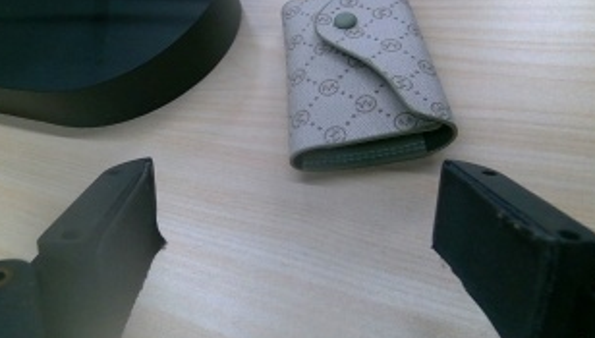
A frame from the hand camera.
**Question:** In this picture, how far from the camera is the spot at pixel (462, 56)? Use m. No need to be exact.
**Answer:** 0.21 m

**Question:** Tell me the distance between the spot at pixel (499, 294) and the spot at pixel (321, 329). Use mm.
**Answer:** 79 mm

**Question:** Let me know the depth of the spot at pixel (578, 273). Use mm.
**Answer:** 69 mm

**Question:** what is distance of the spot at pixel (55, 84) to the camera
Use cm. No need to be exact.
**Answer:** 25 cm

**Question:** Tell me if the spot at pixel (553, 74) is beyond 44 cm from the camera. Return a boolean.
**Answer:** false

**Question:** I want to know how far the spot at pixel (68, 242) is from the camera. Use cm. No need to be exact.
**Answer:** 6 cm

